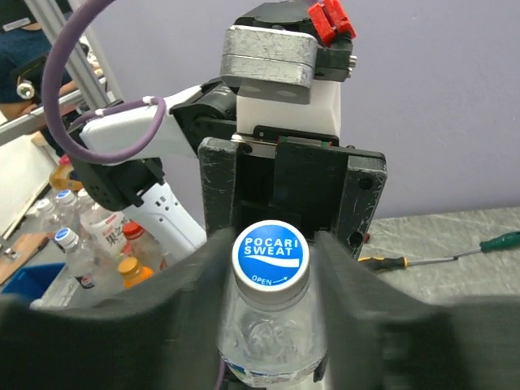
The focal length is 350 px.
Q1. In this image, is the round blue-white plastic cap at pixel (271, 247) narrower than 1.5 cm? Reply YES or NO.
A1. NO.

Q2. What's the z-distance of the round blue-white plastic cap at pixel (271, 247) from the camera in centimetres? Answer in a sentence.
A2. The estimated depth of the round blue-white plastic cap at pixel (271, 247) from the camera is 13.2 cm.

